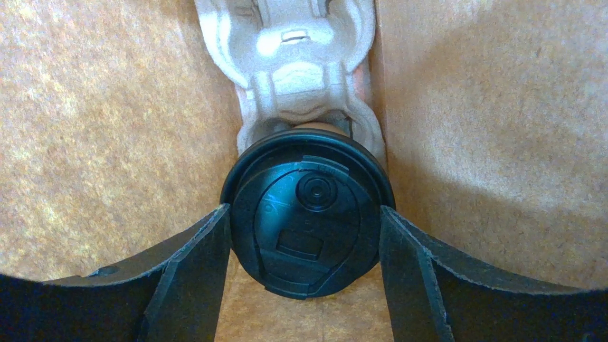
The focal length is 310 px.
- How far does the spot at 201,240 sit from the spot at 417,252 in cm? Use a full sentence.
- From the spot at 417,252 to the spot at 201,240 it is 6.7 cm.
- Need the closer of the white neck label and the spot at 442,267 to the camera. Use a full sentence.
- I don't see any white neck label in this image.
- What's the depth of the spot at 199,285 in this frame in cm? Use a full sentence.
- The depth at the spot at 199,285 is 9.3 cm.
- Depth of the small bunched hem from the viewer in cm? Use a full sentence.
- This image doesn't seem to have a small bunched hem in it.
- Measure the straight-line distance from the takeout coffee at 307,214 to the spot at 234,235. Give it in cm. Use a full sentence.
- Between the takeout coffee at 307,214 and the spot at 234,235, the distance is 3.4 cm.
